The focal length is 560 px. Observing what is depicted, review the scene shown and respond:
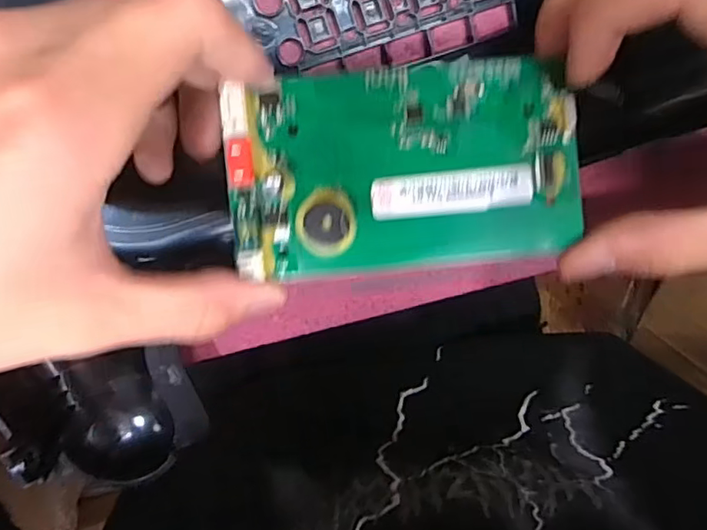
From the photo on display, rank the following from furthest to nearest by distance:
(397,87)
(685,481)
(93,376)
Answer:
(685,481), (93,376), (397,87)

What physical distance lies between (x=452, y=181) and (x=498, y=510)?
0.584 feet

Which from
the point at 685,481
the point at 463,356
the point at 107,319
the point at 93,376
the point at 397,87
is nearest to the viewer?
the point at 107,319

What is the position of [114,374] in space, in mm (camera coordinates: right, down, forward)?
(-99, 46, 234)

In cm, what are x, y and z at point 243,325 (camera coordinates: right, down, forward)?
(-4.6, 2.5, 23.6)

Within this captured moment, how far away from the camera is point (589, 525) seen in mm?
259

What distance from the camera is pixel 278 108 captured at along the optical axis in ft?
0.558

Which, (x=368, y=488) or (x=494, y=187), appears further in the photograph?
(x=368, y=488)

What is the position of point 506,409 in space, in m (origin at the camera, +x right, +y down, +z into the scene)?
(0.098, 0.092, 0.361)

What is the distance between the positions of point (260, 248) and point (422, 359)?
25.8cm

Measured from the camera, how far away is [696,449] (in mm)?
284

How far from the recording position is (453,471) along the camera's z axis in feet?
1.011

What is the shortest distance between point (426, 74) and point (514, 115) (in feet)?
0.098

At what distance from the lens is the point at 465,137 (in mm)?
173

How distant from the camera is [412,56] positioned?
0.205 metres

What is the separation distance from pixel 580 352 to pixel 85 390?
0.282 m

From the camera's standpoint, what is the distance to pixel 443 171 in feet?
0.570

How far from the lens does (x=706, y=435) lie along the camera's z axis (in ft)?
0.938

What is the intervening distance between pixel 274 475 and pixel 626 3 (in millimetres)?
310

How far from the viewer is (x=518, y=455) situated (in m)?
0.324

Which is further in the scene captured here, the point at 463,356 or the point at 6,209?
the point at 463,356

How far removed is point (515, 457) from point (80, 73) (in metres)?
0.293
